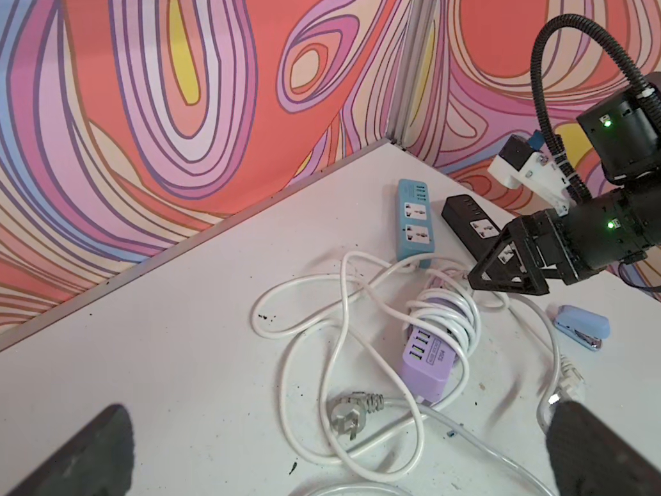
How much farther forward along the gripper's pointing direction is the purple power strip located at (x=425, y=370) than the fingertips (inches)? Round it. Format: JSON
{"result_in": 10}
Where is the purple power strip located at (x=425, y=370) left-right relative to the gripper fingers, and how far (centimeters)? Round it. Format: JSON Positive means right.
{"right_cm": 9}
